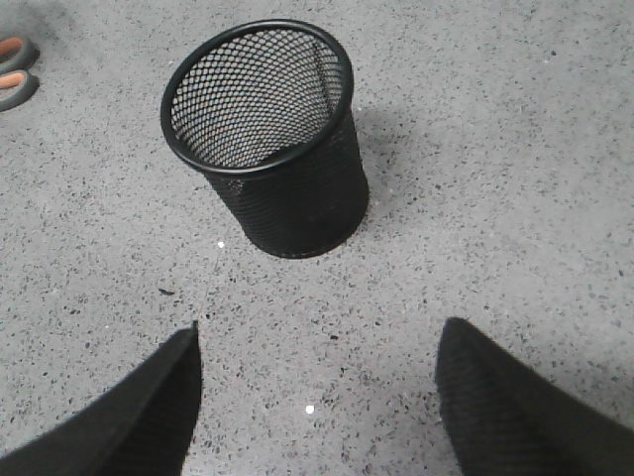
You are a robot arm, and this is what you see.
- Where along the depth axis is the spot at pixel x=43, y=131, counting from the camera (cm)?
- around 36.8 cm
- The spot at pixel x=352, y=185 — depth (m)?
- around 0.249 m
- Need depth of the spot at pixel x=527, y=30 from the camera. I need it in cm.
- around 32.1 cm
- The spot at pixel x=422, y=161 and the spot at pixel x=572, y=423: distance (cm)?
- around 23.2 cm
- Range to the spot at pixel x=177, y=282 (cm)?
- around 28.5 cm
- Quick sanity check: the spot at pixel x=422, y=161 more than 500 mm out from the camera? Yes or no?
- no
